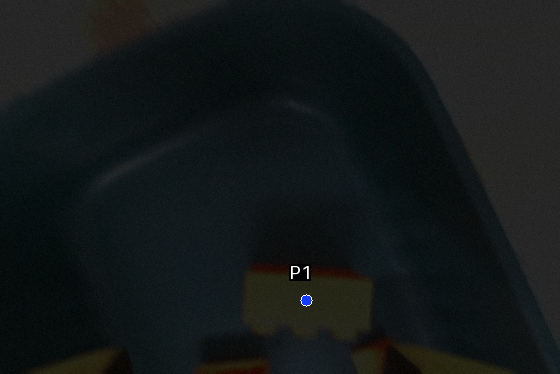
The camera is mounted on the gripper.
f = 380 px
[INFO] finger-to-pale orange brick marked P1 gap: 5.3 centimetres
